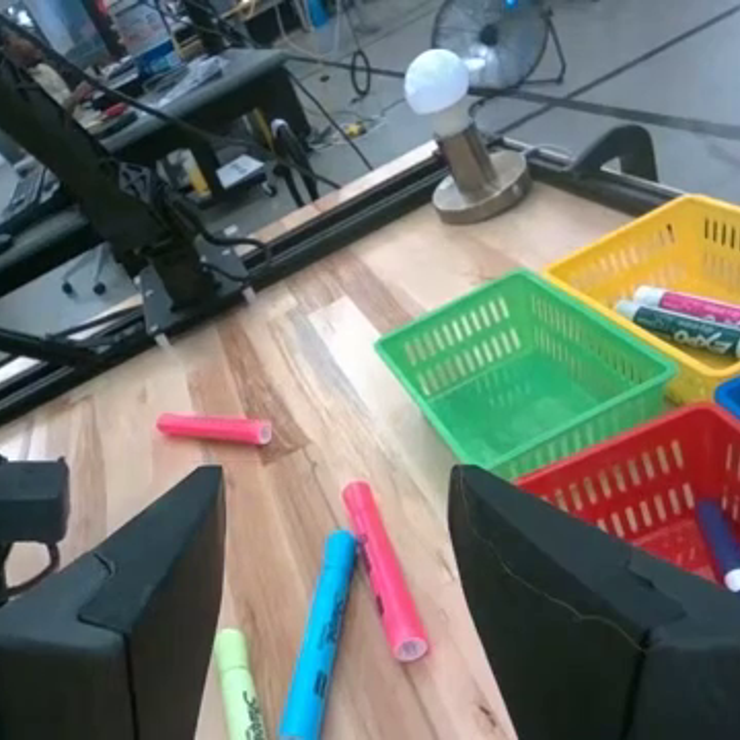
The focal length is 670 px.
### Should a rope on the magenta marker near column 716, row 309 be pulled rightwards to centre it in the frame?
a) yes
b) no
b

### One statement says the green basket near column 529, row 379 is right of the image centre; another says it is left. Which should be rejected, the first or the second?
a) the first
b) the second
b

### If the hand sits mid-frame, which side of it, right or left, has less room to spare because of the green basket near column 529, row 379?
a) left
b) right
b

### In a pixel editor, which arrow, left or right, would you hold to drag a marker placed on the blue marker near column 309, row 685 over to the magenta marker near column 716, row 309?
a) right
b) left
a

